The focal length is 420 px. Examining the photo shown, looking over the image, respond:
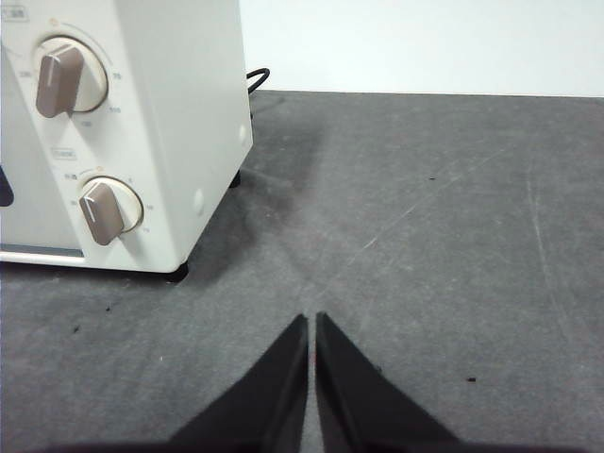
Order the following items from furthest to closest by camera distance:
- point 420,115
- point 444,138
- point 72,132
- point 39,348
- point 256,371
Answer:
point 420,115 → point 444,138 → point 39,348 → point 72,132 → point 256,371

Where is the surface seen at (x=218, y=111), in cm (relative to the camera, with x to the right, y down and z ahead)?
(-7.0, -8.8, 32.9)

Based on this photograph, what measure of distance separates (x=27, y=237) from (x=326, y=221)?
0.730 ft

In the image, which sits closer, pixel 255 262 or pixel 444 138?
pixel 255 262

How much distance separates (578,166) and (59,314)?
50.4 centimetres

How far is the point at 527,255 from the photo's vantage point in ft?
1.10

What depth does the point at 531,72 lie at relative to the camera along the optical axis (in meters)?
0.63

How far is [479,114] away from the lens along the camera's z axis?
1.957 feet

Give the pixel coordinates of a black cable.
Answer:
[257, 79]

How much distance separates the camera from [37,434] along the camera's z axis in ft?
0.71

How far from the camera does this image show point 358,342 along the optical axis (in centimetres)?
26.5

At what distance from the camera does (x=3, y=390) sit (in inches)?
9.34

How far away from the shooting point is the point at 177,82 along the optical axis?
255 mm

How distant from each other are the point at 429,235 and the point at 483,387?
146 millimetres

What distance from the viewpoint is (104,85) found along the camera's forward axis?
21.1 centimetres

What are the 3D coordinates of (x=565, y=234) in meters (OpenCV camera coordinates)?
(0.213, 0.008, 0.357)

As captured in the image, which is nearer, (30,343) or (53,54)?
(53,54)

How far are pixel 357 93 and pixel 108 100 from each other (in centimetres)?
52.1
